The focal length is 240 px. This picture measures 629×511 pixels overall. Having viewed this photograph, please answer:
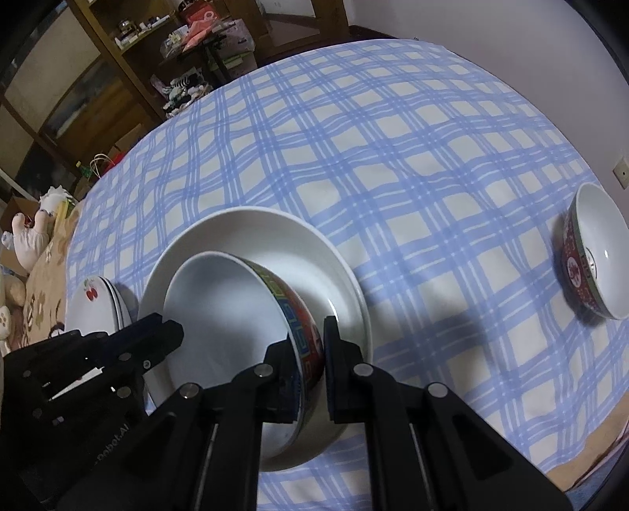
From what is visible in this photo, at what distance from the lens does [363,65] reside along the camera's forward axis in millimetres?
269

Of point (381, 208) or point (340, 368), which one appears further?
point (381, 208)

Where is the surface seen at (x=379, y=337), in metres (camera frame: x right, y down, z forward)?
(0.043, 0.050, 0.152)

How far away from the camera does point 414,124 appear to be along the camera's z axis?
205mm

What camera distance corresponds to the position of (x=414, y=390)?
6.9 cm

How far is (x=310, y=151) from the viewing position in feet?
0.72

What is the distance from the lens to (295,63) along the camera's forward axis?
1.040 ft

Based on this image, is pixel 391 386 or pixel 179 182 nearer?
pixel 391 386

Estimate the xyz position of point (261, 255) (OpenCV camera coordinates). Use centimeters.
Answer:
(-3.2, -0.4, 14.7)

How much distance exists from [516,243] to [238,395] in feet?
0.68

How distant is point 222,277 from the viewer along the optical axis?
0.445 ft

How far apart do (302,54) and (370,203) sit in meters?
0.38

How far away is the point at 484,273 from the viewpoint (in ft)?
0.47

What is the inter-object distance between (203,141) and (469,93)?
0.37 meters

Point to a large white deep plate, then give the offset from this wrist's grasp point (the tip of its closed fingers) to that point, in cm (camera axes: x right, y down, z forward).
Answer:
(256,228), offset (-3.5, -5.6, 0.8)

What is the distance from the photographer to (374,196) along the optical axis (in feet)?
0.60

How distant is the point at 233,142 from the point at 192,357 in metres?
0.24

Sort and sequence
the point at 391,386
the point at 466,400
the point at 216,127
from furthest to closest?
the point at 216,127, the point at 466,400, the point at 391,386
